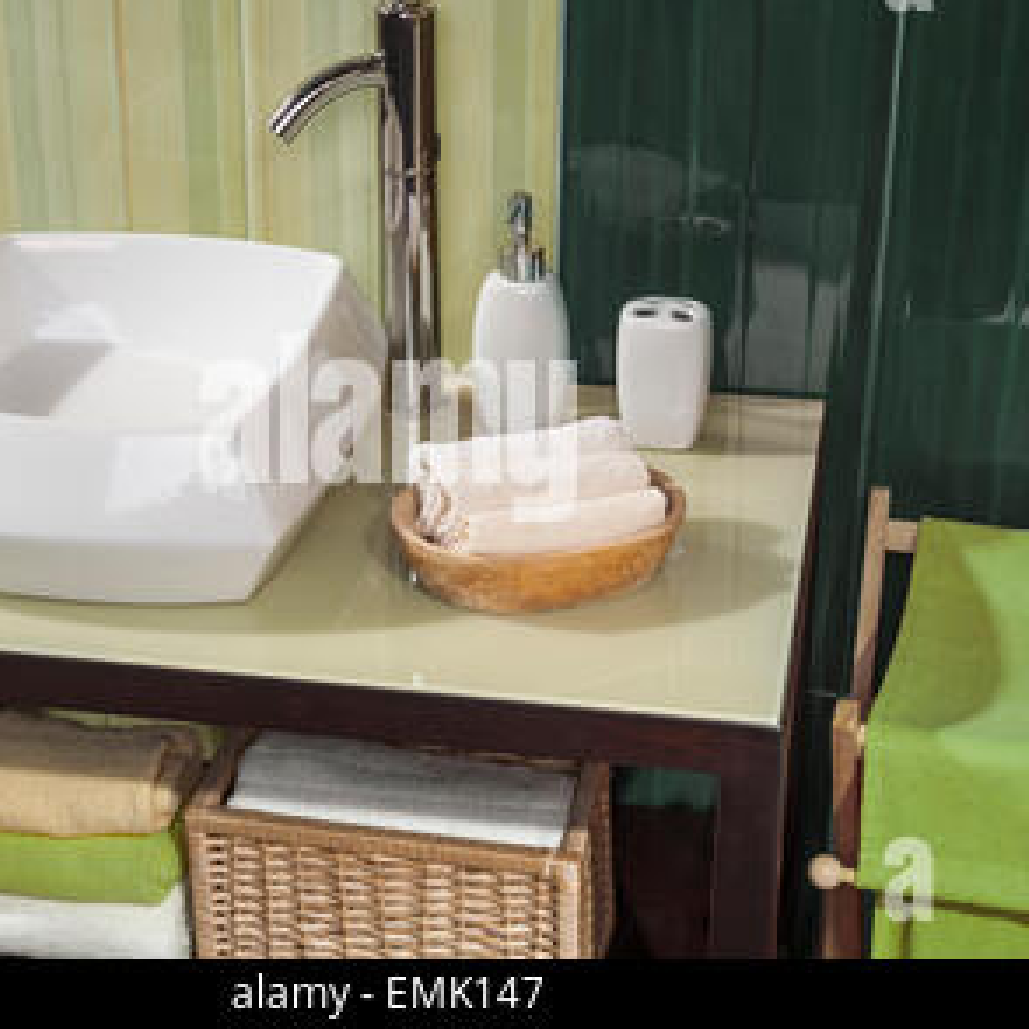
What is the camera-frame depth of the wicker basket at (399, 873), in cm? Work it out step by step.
Opposite edges: (184, 844), (611, 844)
True size across the view ≈ 33.9 cm
Size in the image = 611 - 184 = 427 px
Focal length ≈ 2180 px
Distance from the camera = focal length * true size / size in the image = 2180 * 33.9 / 427 = 173.1 cm
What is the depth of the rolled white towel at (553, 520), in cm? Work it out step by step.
Opposite edges: (439, 541), (666, 511)
True size across the view ≈ 16.9 cm
Size in the image = sqrt((666 - 439)^2 + (541 - 511)^2) = 229 px
Distance from the camera = focal length * true size / size in the image = 2180 * 16.9 / 229 = 160.9 cm
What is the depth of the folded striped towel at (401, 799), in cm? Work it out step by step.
Opposite edges: (238, 768), (573, 808)
True size across the view ≈ 26.9 cm
Size in the image = sqrt((573 - 238)^2 + (808 - 768)^2) = 337 px
Distance from the camera = focal length * true size / size in the image = 2180 * 26.9 / 337 = 174.0 cm
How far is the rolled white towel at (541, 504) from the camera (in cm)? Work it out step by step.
Opposite edges: (419, 522), (658, 488)
True size across the view ≈ 18.2 cm
Size in the image = sqrt((658 - 419)^2 + (522 - 488)^2) = 241 px
Distance from the camera = focal length * true size / size in the image = 2180 * 18.2 / 241 = 164.6 cm
